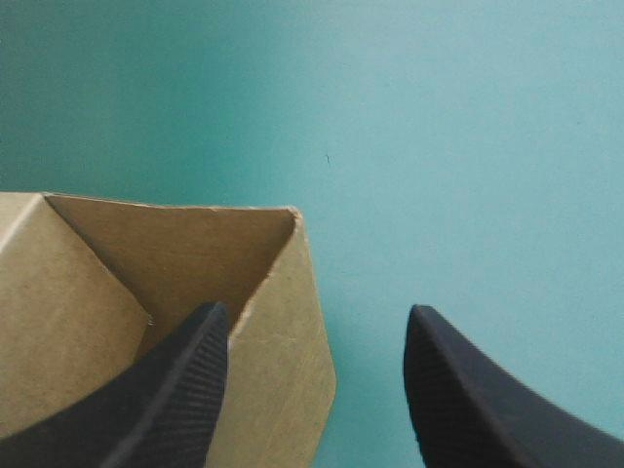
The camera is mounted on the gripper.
[request] What is the Euclidean distance between the spot at (563, 197) and the spot at (327, 76) (inches)?
[reply] 8.9 inches
[request] Between the spot at (508, 153) and the spot at (395, 112), how far is it (inches)?
[reply] 4.0 inches
[request] Does the spot at (327, 76) appear deeper in the image than the spot at (343, 352)?
[reply] yes
[request] Guess how far the spot at (581, 21) is from the lens. Measure in inches.
[reply] 17.3 inches
